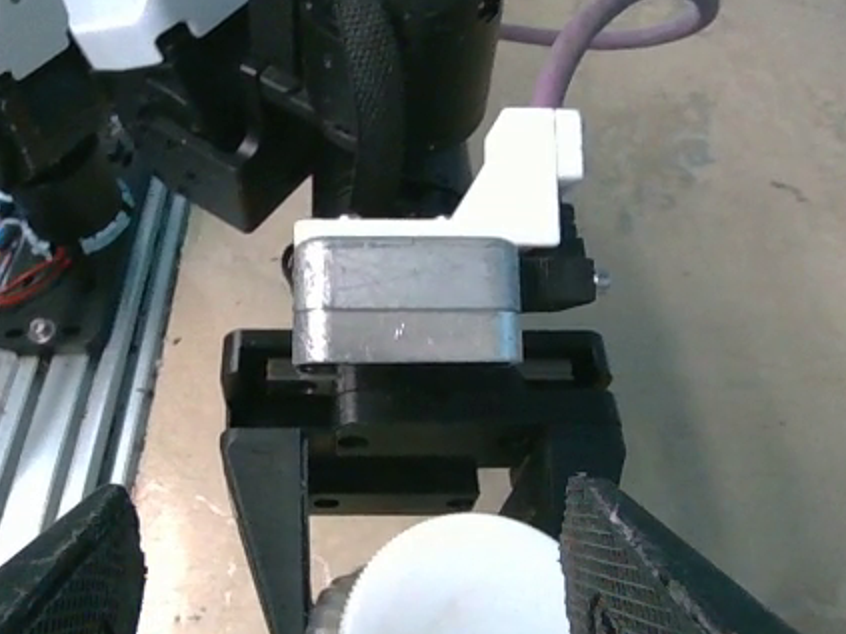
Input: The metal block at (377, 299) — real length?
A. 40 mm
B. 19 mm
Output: A. 40 mm
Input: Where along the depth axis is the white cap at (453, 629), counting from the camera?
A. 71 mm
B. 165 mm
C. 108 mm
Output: C. 108 mm
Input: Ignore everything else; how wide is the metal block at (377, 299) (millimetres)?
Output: 22 mm
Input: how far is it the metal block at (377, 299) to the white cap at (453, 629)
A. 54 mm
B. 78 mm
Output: A. 54 mm
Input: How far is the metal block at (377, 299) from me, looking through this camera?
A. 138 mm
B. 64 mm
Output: A. 138 mm
